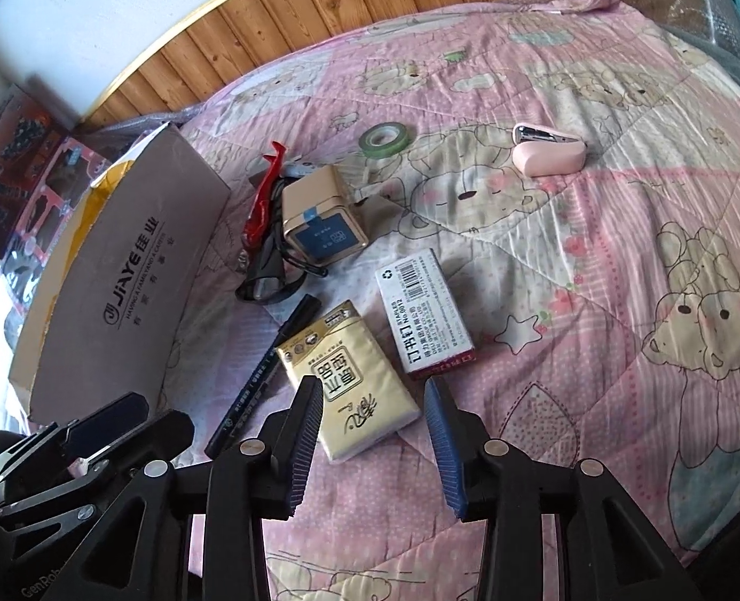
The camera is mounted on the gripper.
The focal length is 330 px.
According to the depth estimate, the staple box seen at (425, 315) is 18 centimetres from the camera.
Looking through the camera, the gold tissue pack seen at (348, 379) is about 17 centimetres away.
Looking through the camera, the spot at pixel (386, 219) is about 24 centimetres away.
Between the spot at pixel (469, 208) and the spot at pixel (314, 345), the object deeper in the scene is the spot at pixel (469, 208).
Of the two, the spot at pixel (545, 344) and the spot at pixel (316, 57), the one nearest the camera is the spot at pixel (545, 344).
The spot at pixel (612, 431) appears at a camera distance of 13 centimetres.
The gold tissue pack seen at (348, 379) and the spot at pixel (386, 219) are 13 centimetres apart.
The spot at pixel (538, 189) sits 21 centimetres from the camera.
